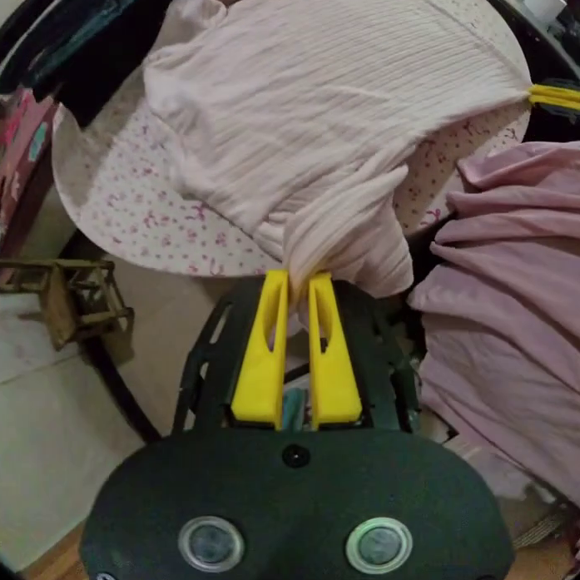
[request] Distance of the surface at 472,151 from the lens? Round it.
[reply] Roughly 9 in.
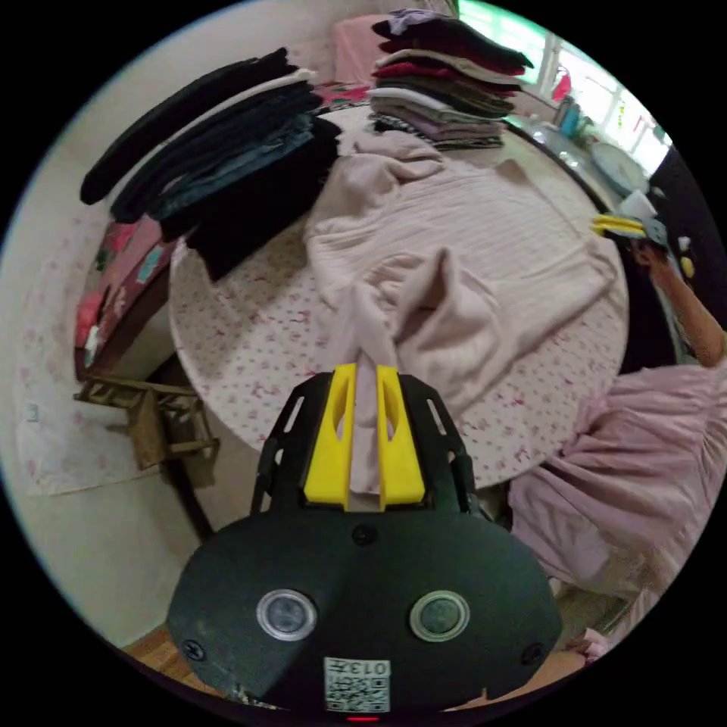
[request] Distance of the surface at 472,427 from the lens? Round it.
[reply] Roughly 11 in.
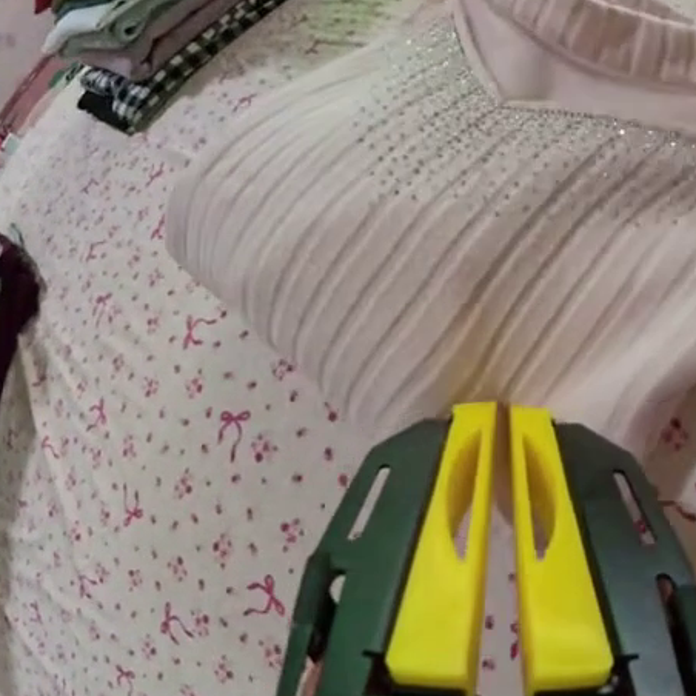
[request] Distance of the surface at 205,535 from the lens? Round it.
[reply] Roughly 11 in.
